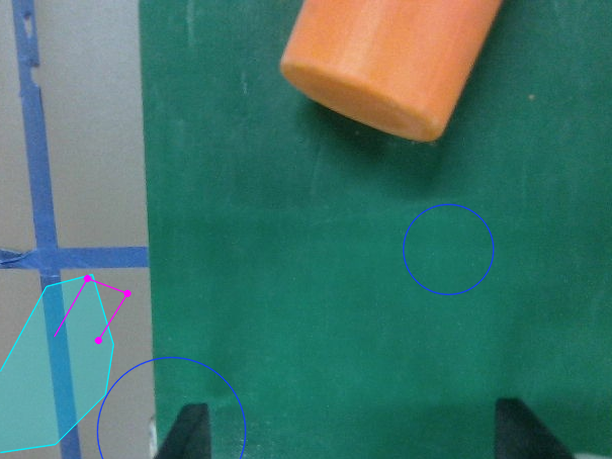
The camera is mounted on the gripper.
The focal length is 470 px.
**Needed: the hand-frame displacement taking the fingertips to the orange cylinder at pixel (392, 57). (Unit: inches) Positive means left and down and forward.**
[-0.3, -4.2, -1.4]

